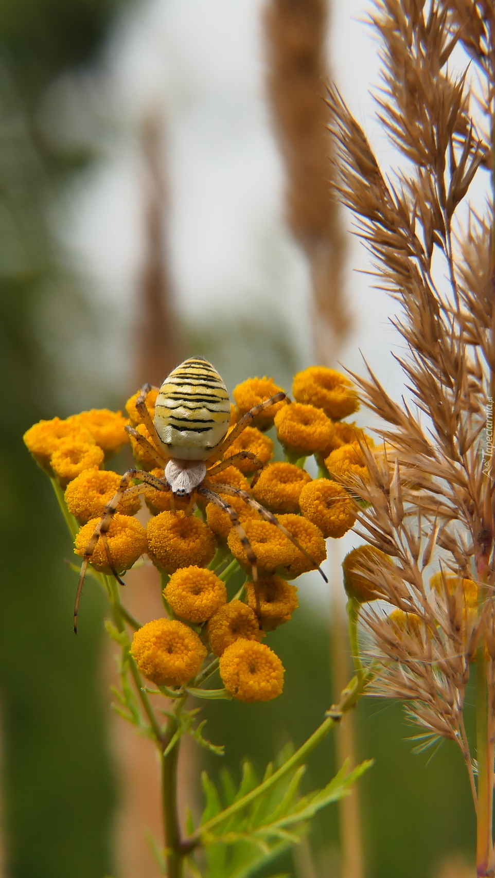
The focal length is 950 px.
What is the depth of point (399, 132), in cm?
9.2
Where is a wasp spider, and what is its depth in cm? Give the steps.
Pixel: (190, 454)
Edge pixels: (74, 628), (213, 367)
Size in the image = √((213 − 74)² + (628 − 367)²) = 296 px
Physical size ≈ 3.8 cm
Depth = focal length × physical size / size in the image = 950 × 3.8 / 296 = 12.2 cm
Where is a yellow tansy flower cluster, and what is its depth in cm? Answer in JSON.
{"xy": [96, 494], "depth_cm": 11.4}
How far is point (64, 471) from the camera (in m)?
0.117
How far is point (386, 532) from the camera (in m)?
0.091
